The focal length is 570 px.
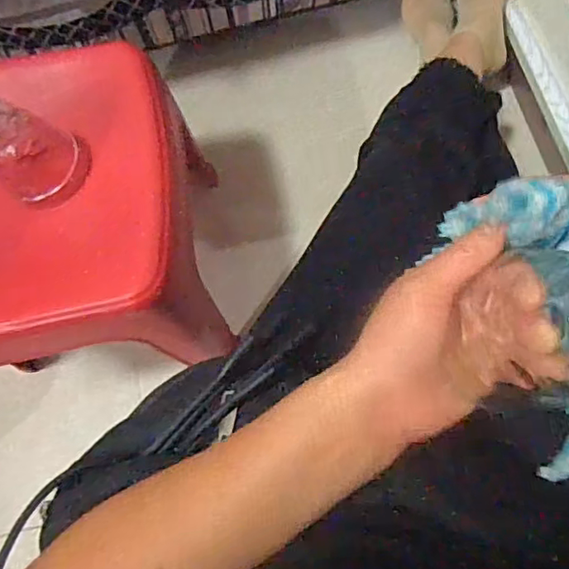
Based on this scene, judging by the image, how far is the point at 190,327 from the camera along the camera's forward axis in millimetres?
638

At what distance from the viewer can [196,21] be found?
86.2 centimetres

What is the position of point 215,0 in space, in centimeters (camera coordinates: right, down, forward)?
(-10.7, -44.0, 84.6)

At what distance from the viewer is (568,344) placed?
0.265 meters

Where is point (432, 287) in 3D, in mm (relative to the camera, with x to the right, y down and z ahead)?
(72, 1, 275)

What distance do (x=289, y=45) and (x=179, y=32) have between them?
7.25 inches

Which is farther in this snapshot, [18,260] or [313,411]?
[18,260]

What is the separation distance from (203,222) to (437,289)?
67.2cm

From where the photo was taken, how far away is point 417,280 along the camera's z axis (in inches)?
10.93

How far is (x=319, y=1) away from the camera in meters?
0.887

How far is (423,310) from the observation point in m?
0.276

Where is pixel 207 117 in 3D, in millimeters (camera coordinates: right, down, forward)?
(-127, -280, 928)

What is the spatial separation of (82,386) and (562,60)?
0.818 meters

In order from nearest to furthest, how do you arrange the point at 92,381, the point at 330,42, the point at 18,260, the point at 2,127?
the point at 2,127
the point at 18,260
the point at 92,381
the point at 330,42

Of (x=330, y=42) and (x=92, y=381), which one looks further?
(x=330, y=42)

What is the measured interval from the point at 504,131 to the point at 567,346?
2.511ft

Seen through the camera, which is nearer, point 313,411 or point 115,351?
point 313,411

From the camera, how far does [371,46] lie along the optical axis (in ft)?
2.988

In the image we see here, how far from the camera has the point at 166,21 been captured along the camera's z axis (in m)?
0.845

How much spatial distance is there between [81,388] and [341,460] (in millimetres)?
616

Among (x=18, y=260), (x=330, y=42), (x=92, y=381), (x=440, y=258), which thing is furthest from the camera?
(x=330, y=42)

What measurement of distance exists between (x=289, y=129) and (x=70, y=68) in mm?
434

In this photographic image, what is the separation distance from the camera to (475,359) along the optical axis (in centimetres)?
28.0
